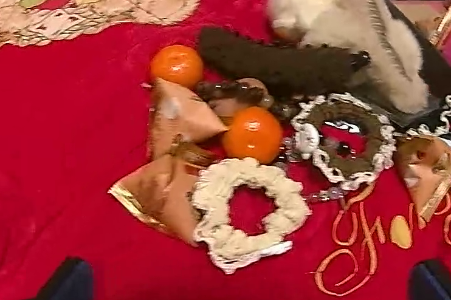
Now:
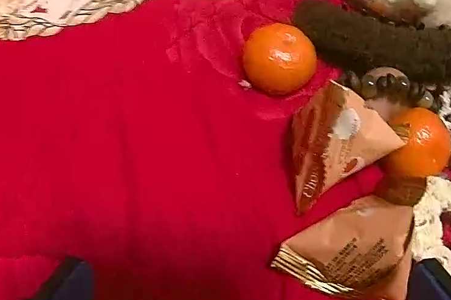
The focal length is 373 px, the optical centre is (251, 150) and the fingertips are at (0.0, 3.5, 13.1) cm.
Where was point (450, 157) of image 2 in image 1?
[277, 148]
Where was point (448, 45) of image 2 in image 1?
[307, 60]
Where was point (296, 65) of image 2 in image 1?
[177, 74]
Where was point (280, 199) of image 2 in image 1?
[136, 158]
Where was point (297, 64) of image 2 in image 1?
[180, 73]
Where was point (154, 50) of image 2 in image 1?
[101, 60]
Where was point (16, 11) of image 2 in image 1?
[27, 26]
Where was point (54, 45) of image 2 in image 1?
[43, 51]
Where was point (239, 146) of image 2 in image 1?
[124, 123]
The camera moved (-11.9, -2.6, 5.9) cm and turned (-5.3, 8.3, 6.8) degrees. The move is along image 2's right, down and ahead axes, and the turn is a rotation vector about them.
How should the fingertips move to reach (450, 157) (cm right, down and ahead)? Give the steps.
Same point in image 1: (277, 148)
Lens distortion: too large to triangulate
Depth by eye ≈ 16.9 cm
Right of the camera ≈ 10.0 cm
Down from the camera ≈ 0.4 cm
Offset = (right, down, depth) − fingertips = (10.0, 0.4, 16.9) − (0.0, 3.5, 13.1) = (10.0, -3.1, 3.8) cm
Between the fingers? no
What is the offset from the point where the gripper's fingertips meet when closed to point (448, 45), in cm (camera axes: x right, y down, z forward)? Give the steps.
Same point in image 1: (307, 60)
Lens distortion: too large to triangulate
Depth by eye ≈ 18.3 cm
Right of the camera ≈ 11.1 cm
Down from the camera ≈ -5.9 cm
Offset = (right, down, depth) − fingertips = (11.1, -5.9, 18.3) − (0.0, 3.5, 13.1) = (11.1, -9.4, 5.2) cm
Between the fingers? no
